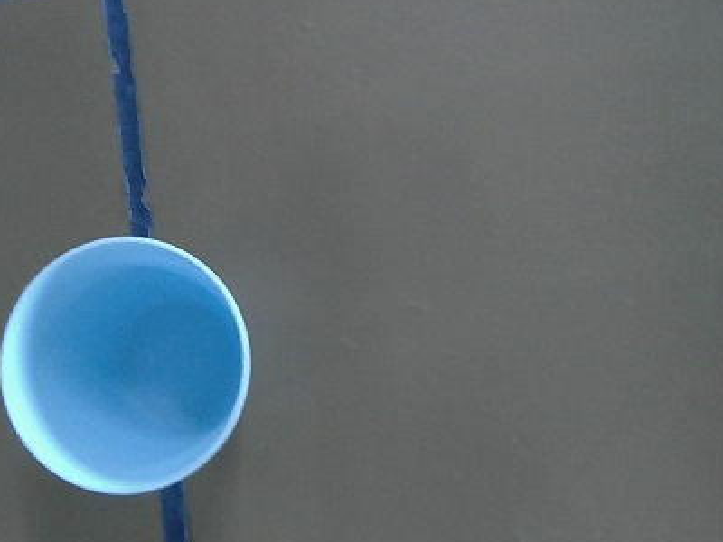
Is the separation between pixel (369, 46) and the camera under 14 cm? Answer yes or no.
No

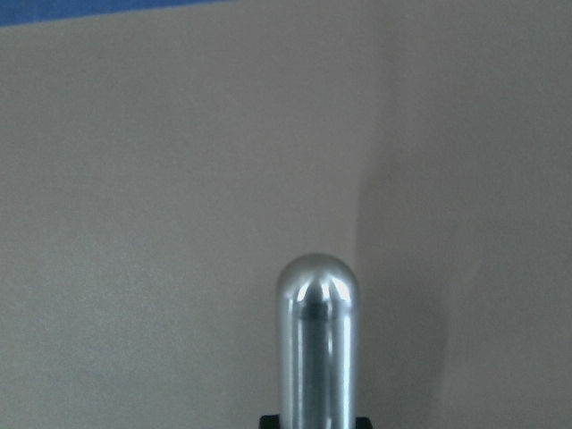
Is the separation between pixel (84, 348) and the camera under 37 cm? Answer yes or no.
Yes

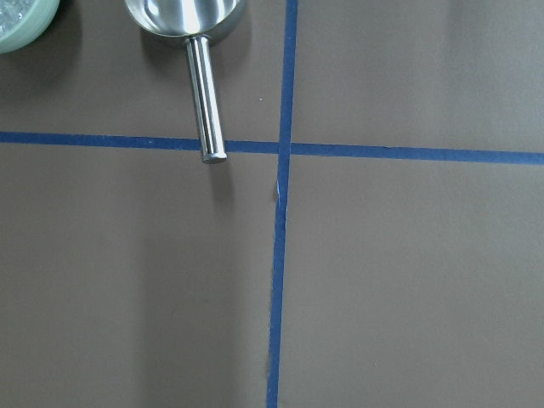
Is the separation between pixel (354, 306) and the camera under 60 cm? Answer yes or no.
Yes

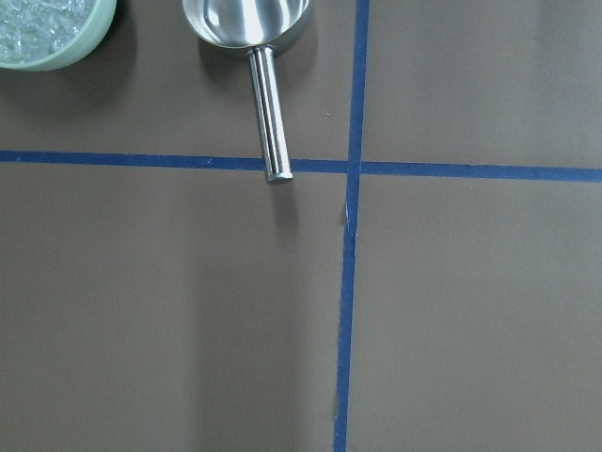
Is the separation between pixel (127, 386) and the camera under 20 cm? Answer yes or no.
No

